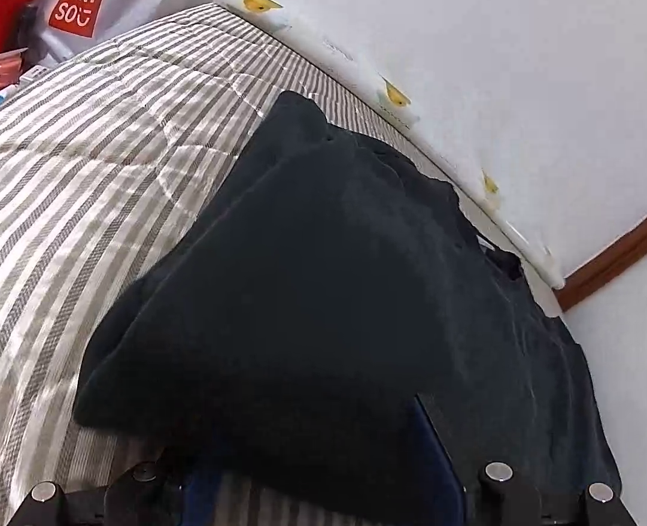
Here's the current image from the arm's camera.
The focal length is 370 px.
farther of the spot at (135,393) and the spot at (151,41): the spot at (151,41)
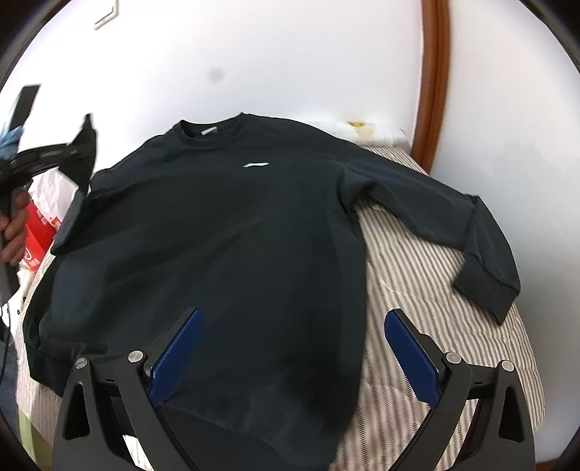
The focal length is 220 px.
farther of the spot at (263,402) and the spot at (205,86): the spot at (205,86)
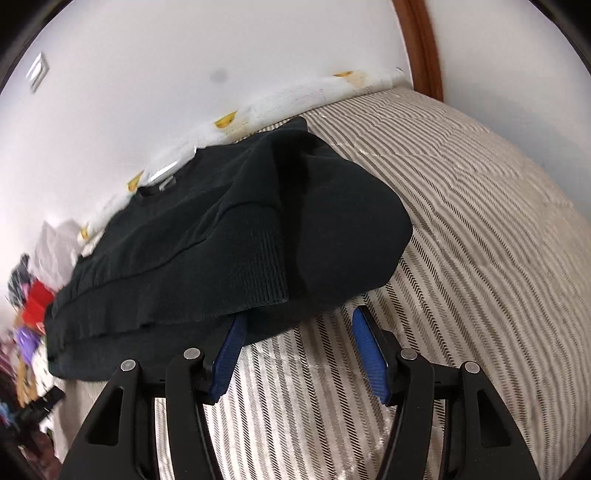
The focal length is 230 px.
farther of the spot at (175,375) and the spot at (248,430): the spot at (248,430)
